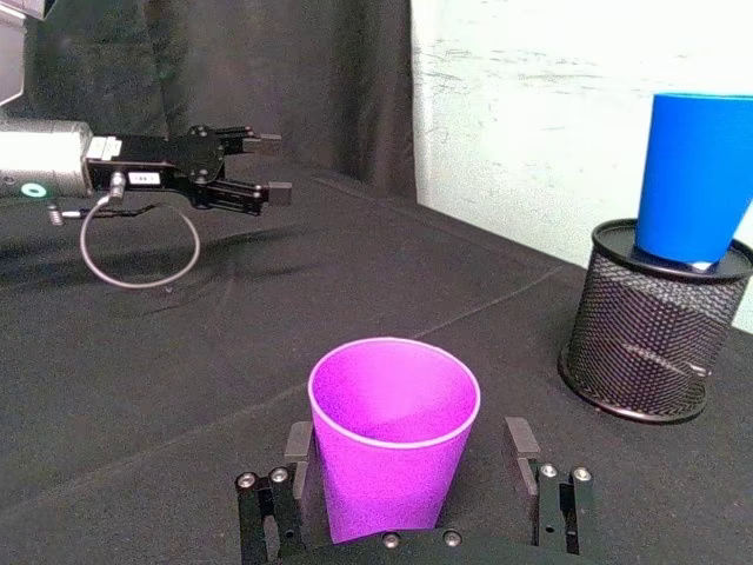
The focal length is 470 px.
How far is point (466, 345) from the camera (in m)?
0.344
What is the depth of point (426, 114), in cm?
101.3
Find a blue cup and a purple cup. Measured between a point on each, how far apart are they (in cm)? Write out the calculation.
Blue cup: pixel (697, 194), depth ≈ 22.7 cm
Purple cup: pixel (395, 403), depth ≈ 21.6 cm
Difference in the image plane ≈ 18.0 cm
Depth difference = 22.7 − 21.6 = 1.1 cm
Straight-line distance = √(difference in the image plane² + depth difference²) = √(18.0² + 1.1²) = 18.0 cm
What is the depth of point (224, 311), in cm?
38.1
